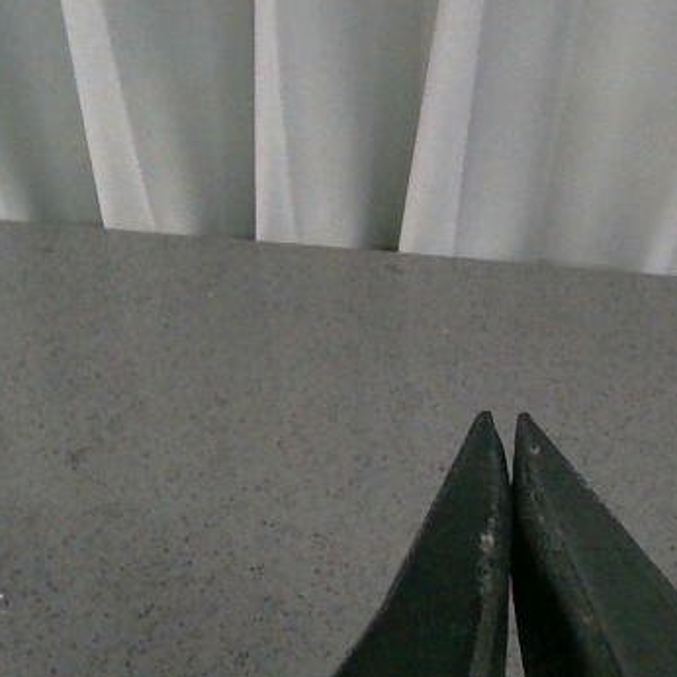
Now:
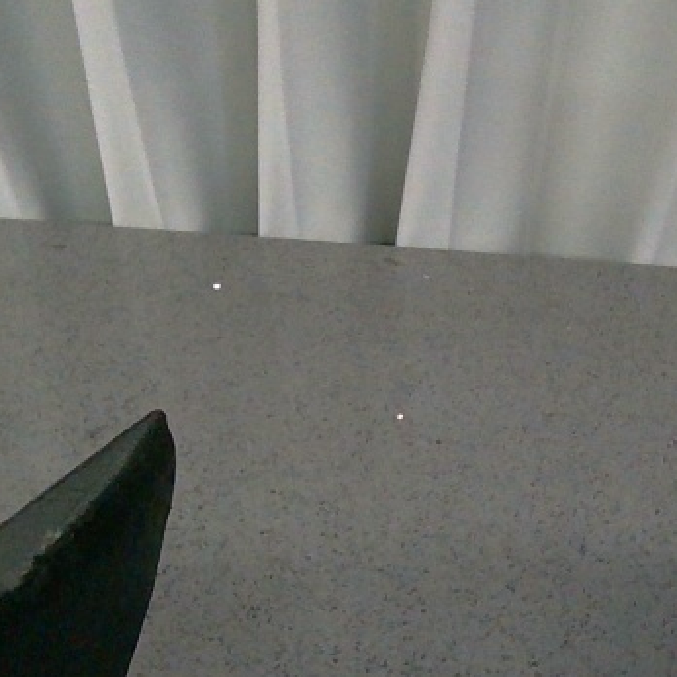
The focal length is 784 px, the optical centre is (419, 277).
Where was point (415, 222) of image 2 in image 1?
[419, 227]
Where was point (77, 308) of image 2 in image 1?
[63, 317]
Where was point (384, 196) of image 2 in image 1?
[386, 200]
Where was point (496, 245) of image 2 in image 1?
[503, 252]
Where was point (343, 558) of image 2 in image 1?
[338, 598]
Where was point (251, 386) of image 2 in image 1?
[244, 404]
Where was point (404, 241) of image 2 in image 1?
[406, 247]
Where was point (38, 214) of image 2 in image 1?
[25, 214]
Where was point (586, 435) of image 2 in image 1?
[597, 461]
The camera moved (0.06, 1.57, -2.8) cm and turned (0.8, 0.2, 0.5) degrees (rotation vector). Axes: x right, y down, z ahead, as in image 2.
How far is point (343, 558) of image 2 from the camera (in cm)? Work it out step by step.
Match in image 1: (338, 598)
Lens distortion: small
Corrected for the turn = (338, 598) rotated by (-0.8, -0.2, -0.5) degrees = (338, 612)
Parallax in y = 612 - 558 = 54 px
Pixels from centre = 612 - 277 = 335 px
Depth = (focal length * move down - pixels from centre * move ahead) / parallax = (784 * 1.57 - 335 * (-2.8)) / 54 = (1230.88 - (-938)) / 54 = 2168.88 / 54 = 40.2 cm
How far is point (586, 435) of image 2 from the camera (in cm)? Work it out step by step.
Match in image 1: (597, 461)
Lens distortion: small
Corrected for the turn = (597, 461) rotated by (-0.8, -0.2, -0.5) degrees = (596, 471)
Parallax in y = 471 - 435 = 36 px
Pixels from centre = 471 - 277 = 194 px
Depth = (focal length * move down - pixels from centre * move ahead) / parallax = (784 * 1.57 - 194 * (-2.8)) / 36 = (1230.88 - (-543.2)) / 36 = 1774.08 / 36 = 49.3 cm
